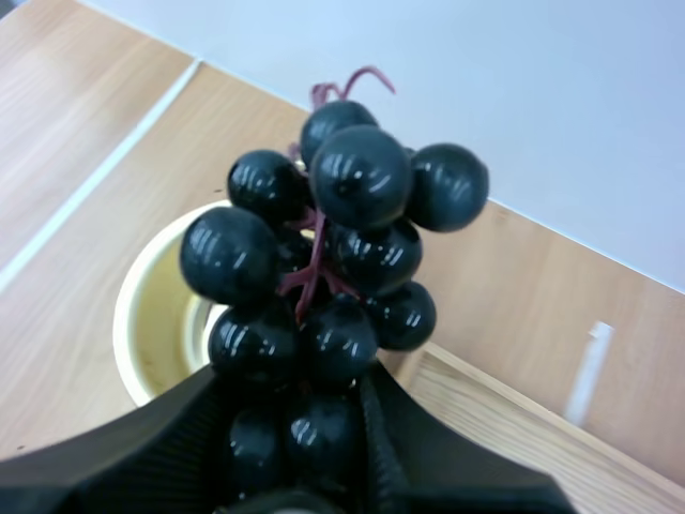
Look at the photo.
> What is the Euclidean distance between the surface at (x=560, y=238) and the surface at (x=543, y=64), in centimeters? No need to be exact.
17 cm.
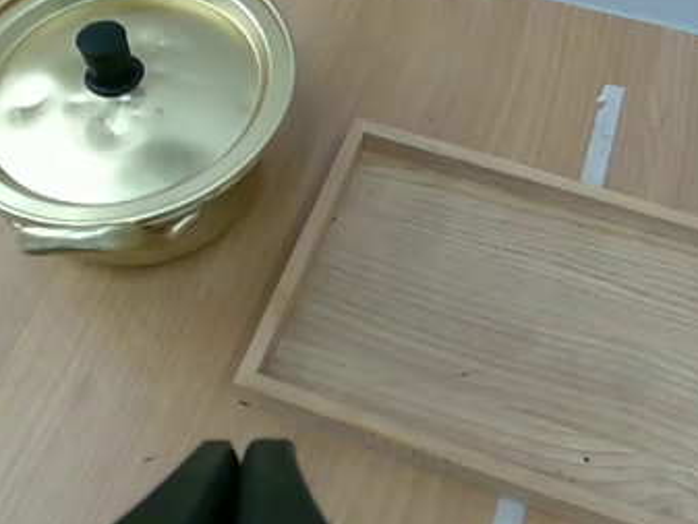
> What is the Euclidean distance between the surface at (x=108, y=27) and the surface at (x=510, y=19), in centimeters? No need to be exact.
25 cm.
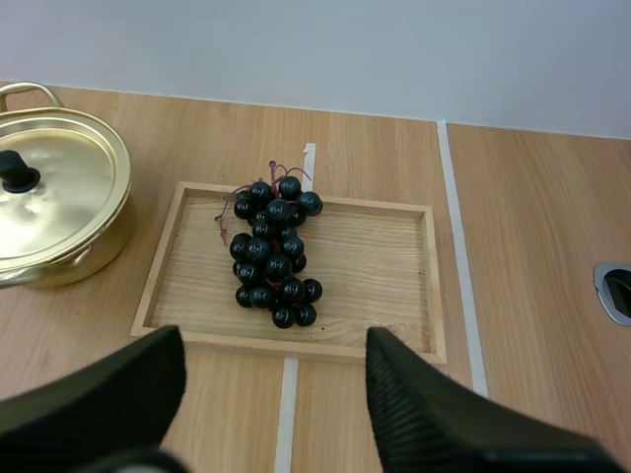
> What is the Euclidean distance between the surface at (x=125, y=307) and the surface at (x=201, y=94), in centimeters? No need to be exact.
28 cm.
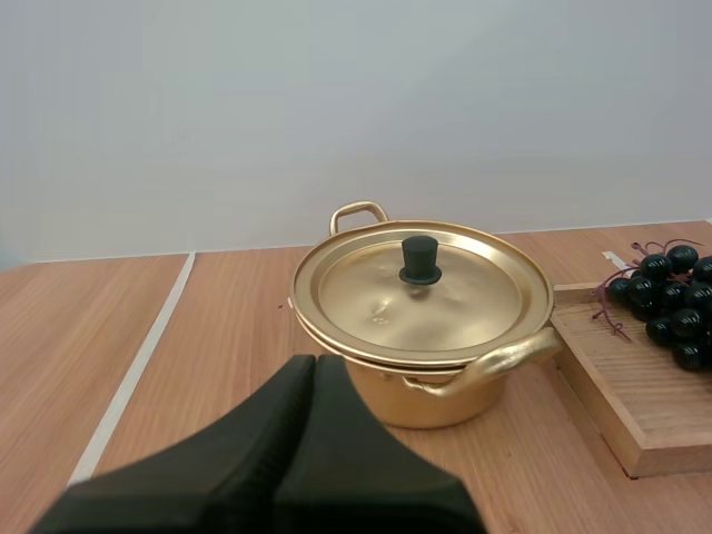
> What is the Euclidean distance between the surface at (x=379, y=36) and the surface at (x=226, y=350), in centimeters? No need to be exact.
31 cm.
